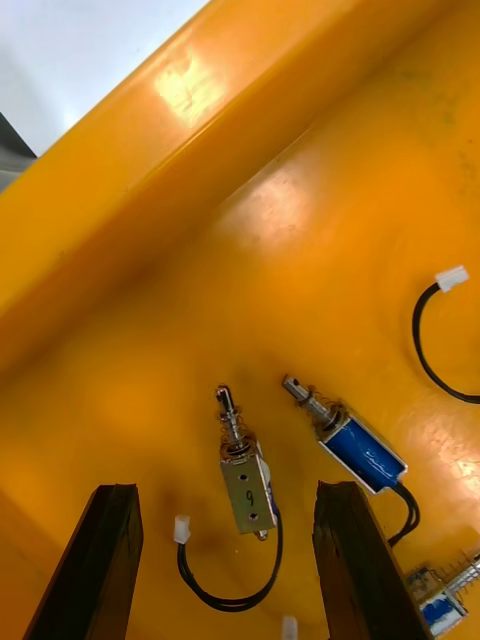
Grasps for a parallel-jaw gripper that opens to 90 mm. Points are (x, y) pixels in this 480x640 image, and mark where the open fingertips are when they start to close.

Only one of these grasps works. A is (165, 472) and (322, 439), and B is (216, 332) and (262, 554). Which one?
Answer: B

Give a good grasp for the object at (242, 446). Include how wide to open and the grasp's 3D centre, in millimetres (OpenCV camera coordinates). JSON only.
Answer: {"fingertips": [[192, 458], [293, 440]], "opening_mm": 37, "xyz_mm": [4, 51, 142]}

